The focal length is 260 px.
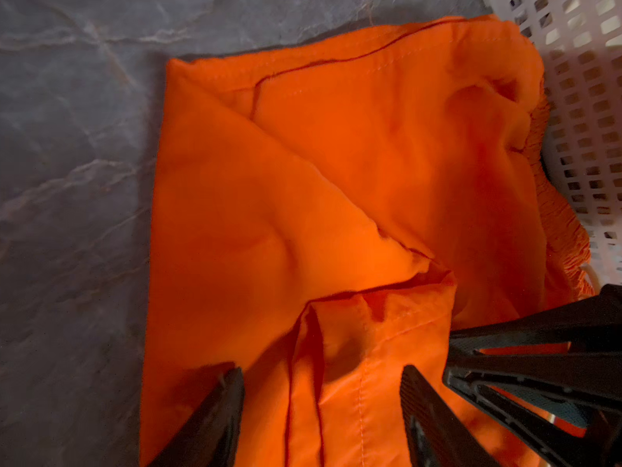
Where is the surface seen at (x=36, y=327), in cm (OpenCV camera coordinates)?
(-8.2, 2.6, 8.2)

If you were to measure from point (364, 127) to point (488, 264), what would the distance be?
0.11 metres

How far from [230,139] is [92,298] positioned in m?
0.07

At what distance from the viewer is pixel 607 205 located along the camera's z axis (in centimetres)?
18.5

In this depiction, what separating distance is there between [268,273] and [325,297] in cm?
2.5

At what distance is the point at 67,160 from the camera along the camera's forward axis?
87mm

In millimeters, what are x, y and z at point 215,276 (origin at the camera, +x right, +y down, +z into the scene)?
(-33, 14, 93)

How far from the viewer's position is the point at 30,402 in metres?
0.08

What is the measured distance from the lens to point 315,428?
10.6 cm

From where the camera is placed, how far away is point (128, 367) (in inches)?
3.57

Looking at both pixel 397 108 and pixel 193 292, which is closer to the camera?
pixel 193 292

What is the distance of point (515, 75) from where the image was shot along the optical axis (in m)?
0.14

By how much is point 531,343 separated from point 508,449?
6.9 cm

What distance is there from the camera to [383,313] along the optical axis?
112 mm

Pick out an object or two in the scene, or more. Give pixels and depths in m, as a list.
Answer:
- gathered orange waistband (557, 210): 0.191 m

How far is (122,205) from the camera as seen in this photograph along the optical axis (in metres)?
0.09

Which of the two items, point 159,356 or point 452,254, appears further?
point 452,254

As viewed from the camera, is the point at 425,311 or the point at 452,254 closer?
the point at 425,311
